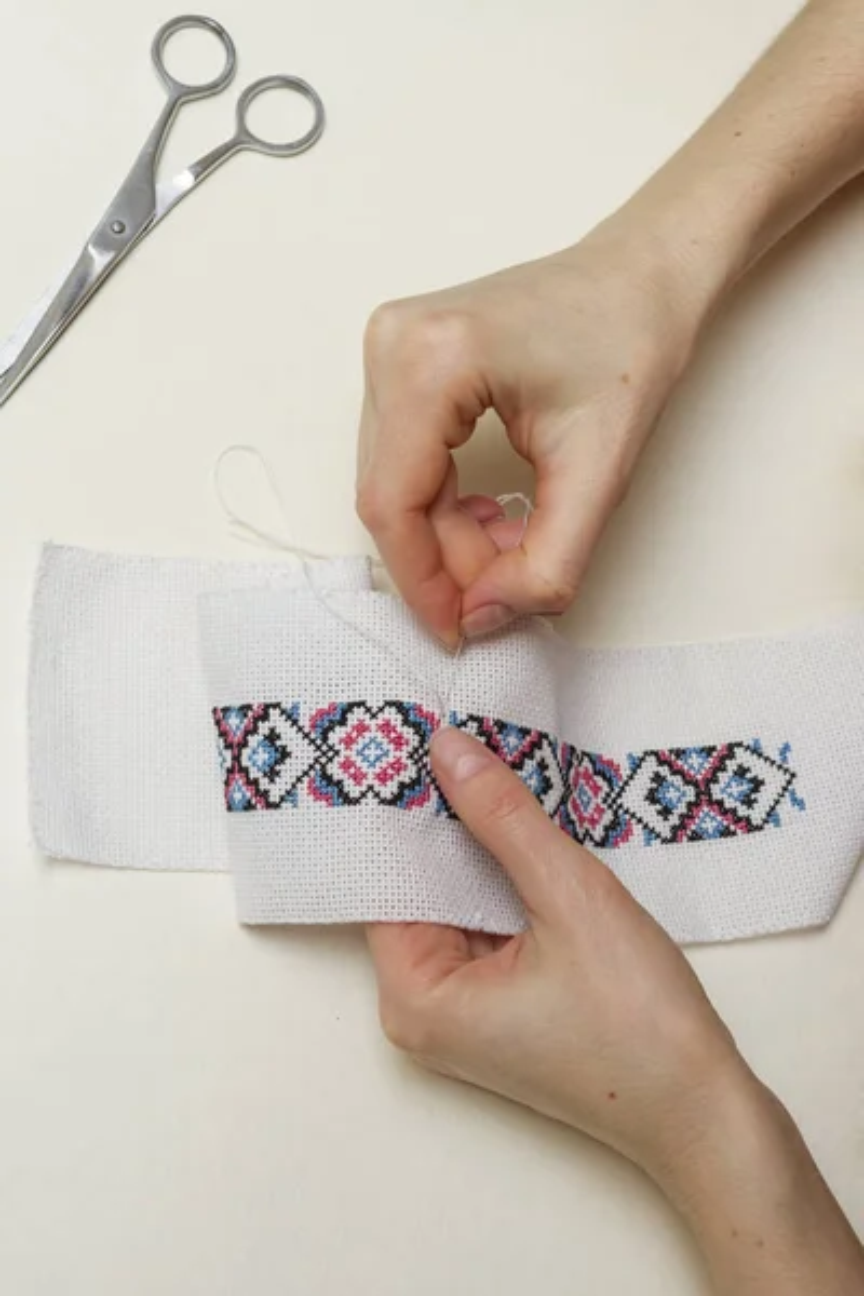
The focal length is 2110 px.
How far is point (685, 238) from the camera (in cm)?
61.3
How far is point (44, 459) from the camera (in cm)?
61.4
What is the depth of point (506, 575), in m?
0.562
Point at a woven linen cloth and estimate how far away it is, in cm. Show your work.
Pixel: (130, 705)
Edge pixels: (104, 860), (156, 558)
Size in pixels = sqrt((156 - 104)**2 + (860 - 558)**2) = 306 px
Real size ~ 8.6 cm
Depth = focal length * real size / size in pixels = 2110 * 8.6 / 306 = 59.3 cm
